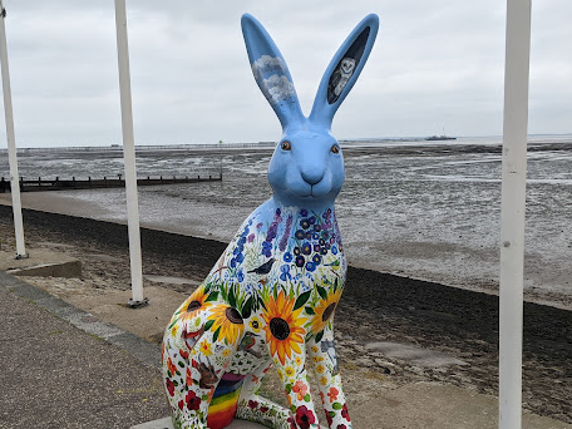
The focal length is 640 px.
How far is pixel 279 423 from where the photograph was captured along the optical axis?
12.0 ft

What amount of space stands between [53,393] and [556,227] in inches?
630

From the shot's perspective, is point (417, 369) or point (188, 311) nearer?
point (188, 311)

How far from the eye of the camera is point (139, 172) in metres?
56.5

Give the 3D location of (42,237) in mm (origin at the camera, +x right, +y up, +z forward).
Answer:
(-6782, -645, 17740)

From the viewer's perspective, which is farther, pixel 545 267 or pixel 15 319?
pixel 545 267

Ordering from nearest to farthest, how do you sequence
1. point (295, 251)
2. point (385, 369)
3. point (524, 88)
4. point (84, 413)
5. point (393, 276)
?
point (295, 251) → point (524, 88) → point (84, 413) → point (385, 369) → point (393, 276)

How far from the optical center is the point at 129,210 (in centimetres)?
775

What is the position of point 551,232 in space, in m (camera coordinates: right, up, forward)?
(7.16, -0.49, 17.17)

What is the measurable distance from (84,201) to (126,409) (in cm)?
2721

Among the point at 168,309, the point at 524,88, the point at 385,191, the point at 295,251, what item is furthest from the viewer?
the point at 385,191

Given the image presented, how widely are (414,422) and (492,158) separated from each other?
61256 millimetres

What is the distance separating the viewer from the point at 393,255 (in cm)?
1476

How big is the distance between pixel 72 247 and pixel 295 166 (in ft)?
46.0

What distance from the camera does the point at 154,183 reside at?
40179 millimetres

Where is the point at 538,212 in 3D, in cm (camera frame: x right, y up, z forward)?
(831, 6, 2094)

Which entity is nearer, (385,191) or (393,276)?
(393,276)

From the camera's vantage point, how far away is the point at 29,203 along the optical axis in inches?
1154

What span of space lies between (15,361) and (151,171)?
2131 inches

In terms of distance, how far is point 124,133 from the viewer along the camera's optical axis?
25.2 feet

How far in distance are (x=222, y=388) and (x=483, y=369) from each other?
4.22 m

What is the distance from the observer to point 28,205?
28.7 meters

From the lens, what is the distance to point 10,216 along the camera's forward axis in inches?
923
